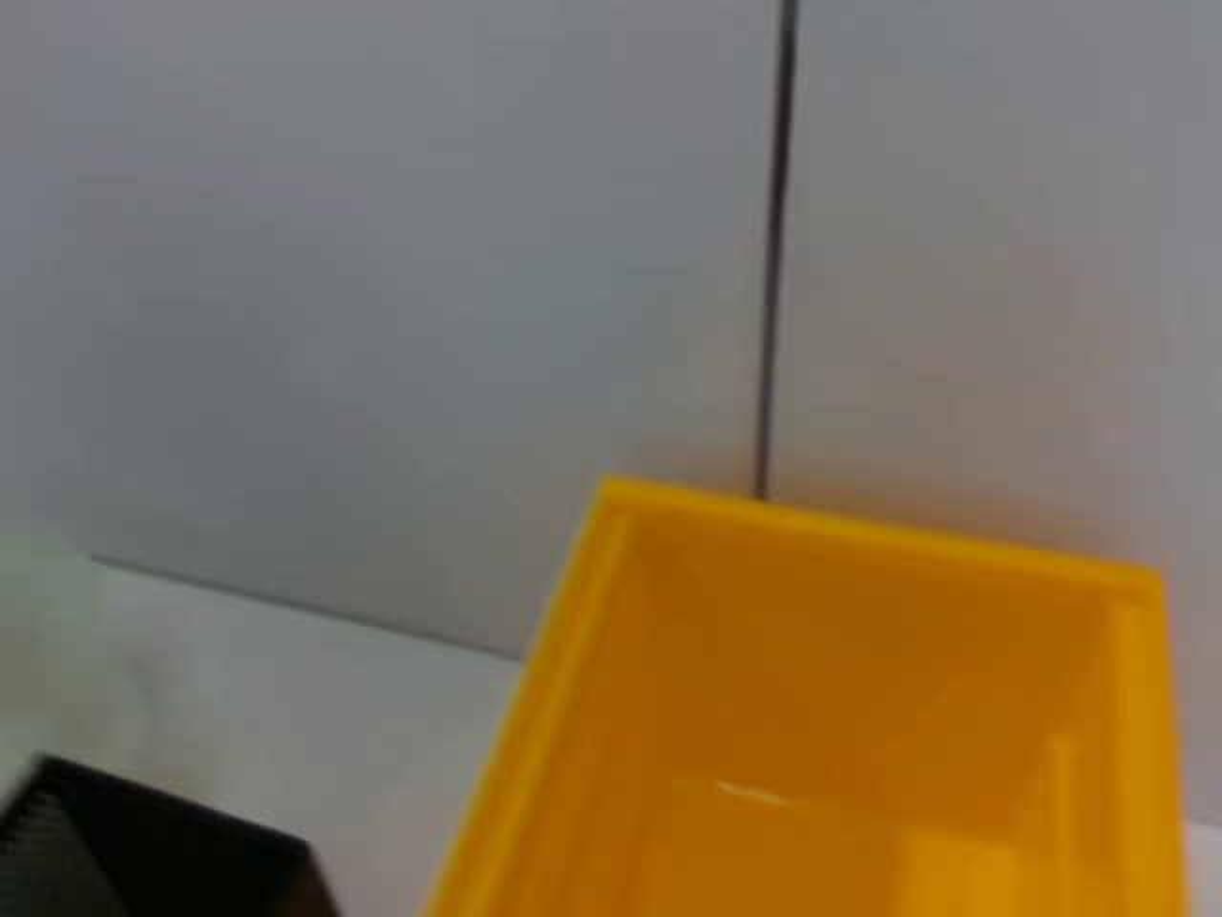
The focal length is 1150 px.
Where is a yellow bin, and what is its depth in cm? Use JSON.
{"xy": [820, 746], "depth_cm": 34.6}
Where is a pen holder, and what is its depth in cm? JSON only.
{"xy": [117, 849], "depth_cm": 27.5}
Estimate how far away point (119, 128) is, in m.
0.307
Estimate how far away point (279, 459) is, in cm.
37.9
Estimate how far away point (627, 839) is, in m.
0.335
